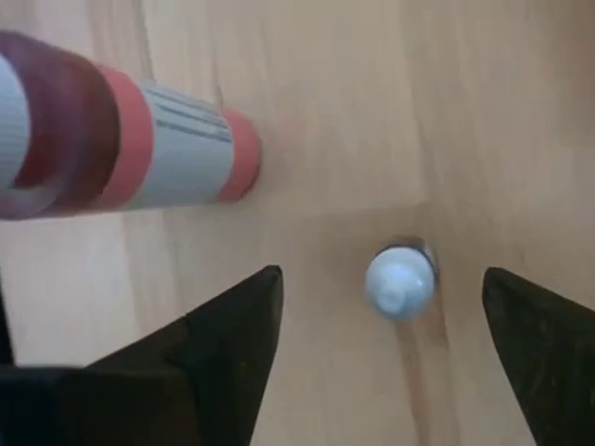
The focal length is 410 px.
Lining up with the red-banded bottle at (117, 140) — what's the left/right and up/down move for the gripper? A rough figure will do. The sideways and vertical offset from the gripper's axis to the red-banded bottle at (117, 140) is 6 centimeters to the left and 4 centimeters up.
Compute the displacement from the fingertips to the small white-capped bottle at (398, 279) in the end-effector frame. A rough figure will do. Expressed in the hand's own frame, the displacement to the small white-capped bottle at (398, 279) is 0 centimeters to the right, 1 centimeter up and 1 centimeter back.
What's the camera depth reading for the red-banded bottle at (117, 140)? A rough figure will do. The range from the camera to the red-banded bottle at (117, 140) is 9 centimeters.
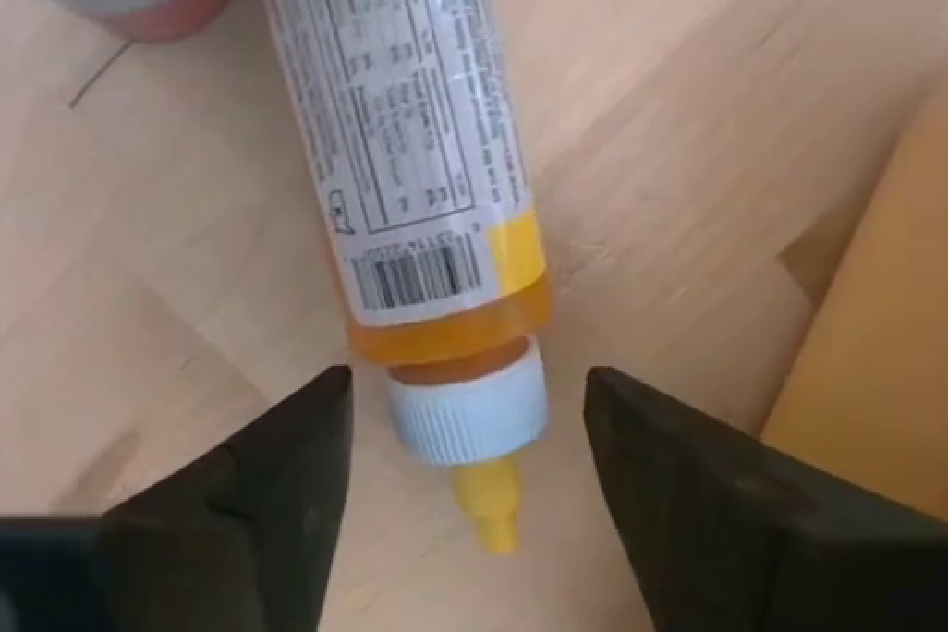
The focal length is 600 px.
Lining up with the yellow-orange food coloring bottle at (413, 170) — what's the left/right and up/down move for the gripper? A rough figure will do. The sideways and vertical offset from the gripper's axis to the yellow-orange food coloring bottle at (413, 170) is 1 centimeter to the left and 4 centimeters up.
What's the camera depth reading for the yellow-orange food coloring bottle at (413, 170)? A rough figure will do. The range from the camera to the yellow-orange food coloring bottle at (413, 170) is 9 centimeters.
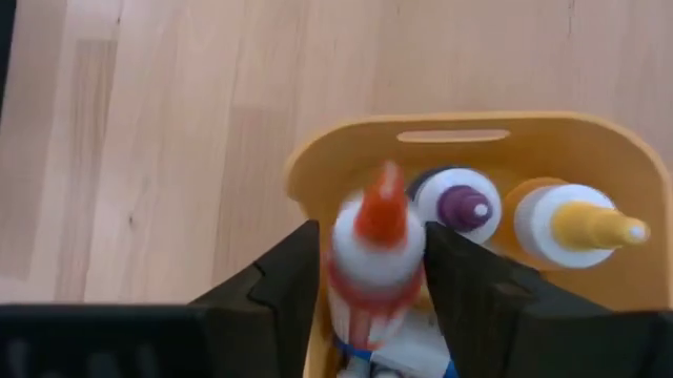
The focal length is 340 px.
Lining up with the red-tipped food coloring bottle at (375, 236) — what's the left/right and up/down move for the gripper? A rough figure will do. The sideways and vertical offset from the gripper's axis to the red-tipped food coloring bottle at (375, 236) is 0 centimeters to the right and 1 centimeter up.
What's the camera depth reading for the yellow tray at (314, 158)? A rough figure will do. The range from the camera to the yellow tray at (314, 158) is 16 centimeters.
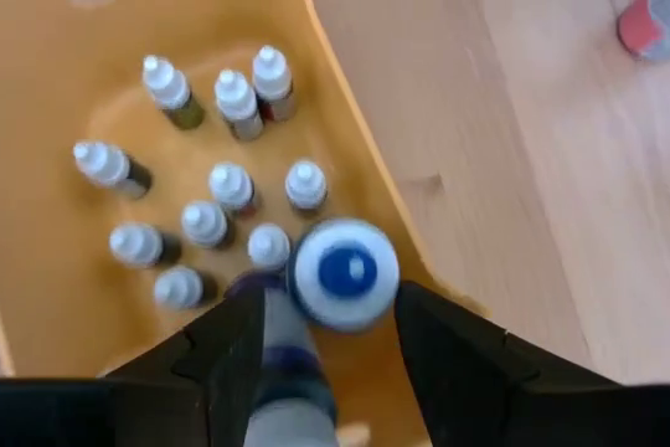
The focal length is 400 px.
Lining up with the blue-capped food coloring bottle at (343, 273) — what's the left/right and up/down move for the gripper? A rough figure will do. The sideways and vertical offset from the gripper's axis to the blue-capped food coloring bottle at (343, 273) is 0 centimeters to the right and 1 centimeter up.
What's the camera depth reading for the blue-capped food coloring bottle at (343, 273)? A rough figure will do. The range from the camera to the blue-capped food coloring bottle at (343, 273) is 10 centimeters.
